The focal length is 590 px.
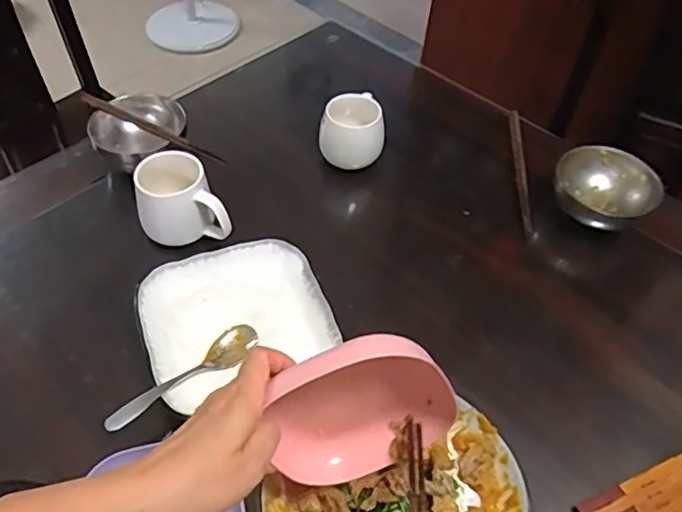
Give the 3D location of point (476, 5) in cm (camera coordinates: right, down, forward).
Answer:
(36.8, -68.1, 164.9)

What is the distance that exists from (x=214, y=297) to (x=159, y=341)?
0.086 metres

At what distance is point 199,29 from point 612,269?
2132mm

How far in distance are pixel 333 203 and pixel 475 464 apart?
1.472 ft

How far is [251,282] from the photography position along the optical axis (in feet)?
2.238

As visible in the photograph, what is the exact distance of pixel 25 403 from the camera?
23.42 inches

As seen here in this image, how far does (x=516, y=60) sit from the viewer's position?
5.332 ft

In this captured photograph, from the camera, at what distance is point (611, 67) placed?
4.372 ft

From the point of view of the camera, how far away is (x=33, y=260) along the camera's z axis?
2.317 feet

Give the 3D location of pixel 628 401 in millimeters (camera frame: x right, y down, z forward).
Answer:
(298, 152, 641)

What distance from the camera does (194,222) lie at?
709mm

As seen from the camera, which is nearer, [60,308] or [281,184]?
[60,308]

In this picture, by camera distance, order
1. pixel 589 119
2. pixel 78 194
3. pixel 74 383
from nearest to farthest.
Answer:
pixel 74 383 → pixel 78 194 → pixel 589 119

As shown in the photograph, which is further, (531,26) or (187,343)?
(531,26)

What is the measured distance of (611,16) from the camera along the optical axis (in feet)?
4.151

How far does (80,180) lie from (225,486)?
22.98 inches

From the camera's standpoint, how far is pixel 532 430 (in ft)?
1.990

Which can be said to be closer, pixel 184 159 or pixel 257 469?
pixel 257 469

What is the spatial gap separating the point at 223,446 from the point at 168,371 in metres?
0.256

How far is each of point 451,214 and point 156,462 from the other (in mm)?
541

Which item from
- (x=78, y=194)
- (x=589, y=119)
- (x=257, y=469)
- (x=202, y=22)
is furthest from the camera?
(x=202, y=22)

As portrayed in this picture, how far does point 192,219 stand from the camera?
2.310 feet

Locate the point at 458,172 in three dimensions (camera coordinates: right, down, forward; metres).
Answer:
(0.164, -0.118, 0.848)
